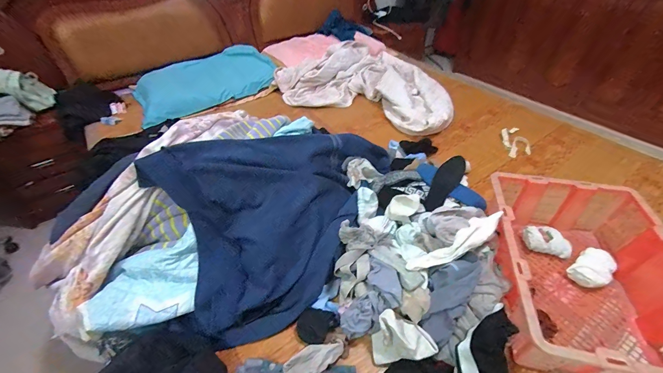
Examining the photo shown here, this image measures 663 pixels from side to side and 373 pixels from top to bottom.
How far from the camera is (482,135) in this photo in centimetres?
116.4

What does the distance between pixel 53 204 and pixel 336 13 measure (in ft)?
5.97

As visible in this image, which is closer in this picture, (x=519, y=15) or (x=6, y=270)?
(x=6, y=270)

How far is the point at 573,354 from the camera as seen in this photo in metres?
0.46

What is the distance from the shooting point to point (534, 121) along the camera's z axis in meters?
1.20

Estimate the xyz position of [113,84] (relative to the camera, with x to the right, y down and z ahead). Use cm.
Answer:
(-105.2, -49.3, 138.6)

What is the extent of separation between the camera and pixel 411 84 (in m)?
1.40

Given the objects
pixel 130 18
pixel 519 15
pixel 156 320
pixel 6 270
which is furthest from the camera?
pixel 519 15

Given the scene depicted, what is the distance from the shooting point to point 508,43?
2.08 m

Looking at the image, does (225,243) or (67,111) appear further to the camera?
(67,111)

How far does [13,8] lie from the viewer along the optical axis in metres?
1.03

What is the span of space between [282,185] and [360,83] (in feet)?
2.97

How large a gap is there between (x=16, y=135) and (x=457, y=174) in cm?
159.4

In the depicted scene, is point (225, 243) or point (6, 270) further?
point (6, 270)

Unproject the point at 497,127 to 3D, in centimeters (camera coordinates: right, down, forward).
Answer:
(69.0, -24.5, 119.4)

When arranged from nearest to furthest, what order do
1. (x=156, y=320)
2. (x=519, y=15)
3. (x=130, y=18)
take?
(x=156, y=320)
(x=130, y=18)
(x=519, y=15)

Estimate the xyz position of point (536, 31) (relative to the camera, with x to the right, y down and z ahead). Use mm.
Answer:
(1382, -1045, 1936)

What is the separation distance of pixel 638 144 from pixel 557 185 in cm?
69.4

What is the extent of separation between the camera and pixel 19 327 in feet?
3.82

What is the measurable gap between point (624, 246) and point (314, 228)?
0.76m

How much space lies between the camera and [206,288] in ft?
2.02

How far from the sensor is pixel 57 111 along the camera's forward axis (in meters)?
1.17

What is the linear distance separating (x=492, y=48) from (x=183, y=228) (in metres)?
2.42
